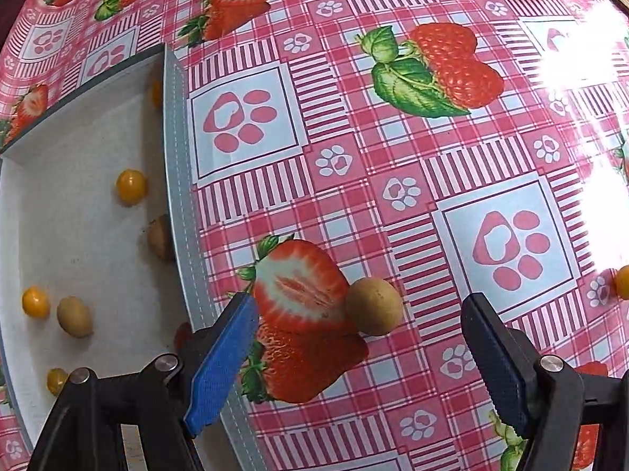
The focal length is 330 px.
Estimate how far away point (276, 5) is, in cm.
21.1
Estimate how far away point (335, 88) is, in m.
0.189
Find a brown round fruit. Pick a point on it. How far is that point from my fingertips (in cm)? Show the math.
Where the fingertips would meet: pixel (358, 294), depth ~ 13.1 cm
Brown round fruit: pixel (375, 306), depth ~ 13.5 cm
Ahead = object depth - fingertip depth = 13.5 - 13.1 = 0.4 cm
Right of the fingertips ~ 0.7 cm
Down from the fingertips ~ 0.6 cm
Total distance = sqrt(ahead**2 + right**2 + down**2) = sqrt(0.4**2 + 0.7**2 + 0.6**2) = 1.0 cm
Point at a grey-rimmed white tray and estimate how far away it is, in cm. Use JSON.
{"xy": [176, 186], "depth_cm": 14.8}
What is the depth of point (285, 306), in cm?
15.9
